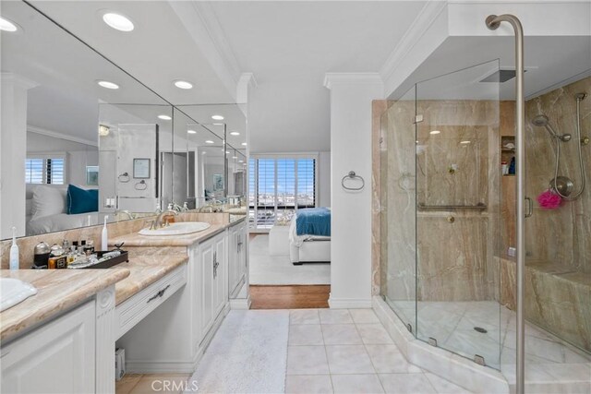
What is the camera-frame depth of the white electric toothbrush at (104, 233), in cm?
152.7
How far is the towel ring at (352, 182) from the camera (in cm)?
267.2
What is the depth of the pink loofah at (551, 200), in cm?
242.0
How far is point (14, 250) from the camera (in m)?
1.078
